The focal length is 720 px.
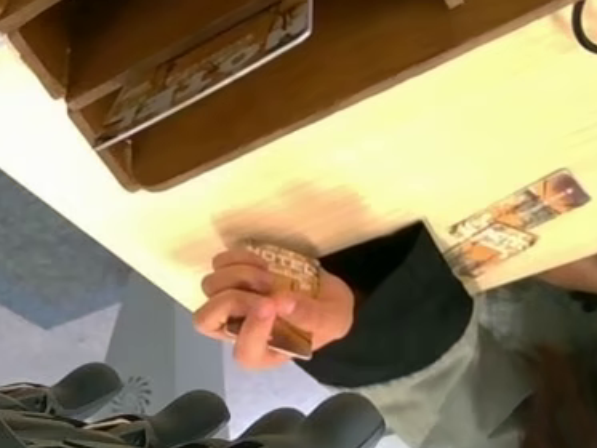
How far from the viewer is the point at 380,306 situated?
0.59 meters

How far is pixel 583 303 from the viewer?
2.670 ft

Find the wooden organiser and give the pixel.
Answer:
(216, 20)

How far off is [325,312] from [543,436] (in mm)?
312

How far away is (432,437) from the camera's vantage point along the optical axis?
71.7 centimetres

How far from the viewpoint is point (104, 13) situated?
0.23m

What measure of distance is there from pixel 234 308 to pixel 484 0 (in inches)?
12.89

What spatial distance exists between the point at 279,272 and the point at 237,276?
32 millimetres

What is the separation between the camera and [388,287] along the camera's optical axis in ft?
1.89

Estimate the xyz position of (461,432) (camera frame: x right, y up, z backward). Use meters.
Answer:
(0.154, -0.201, -0.715)

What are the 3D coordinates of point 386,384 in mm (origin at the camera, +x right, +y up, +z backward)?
(77, -146, -664)

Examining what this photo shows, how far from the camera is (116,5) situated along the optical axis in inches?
8.86

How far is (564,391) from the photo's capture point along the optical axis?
738mm

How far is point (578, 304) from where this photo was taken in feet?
2.66
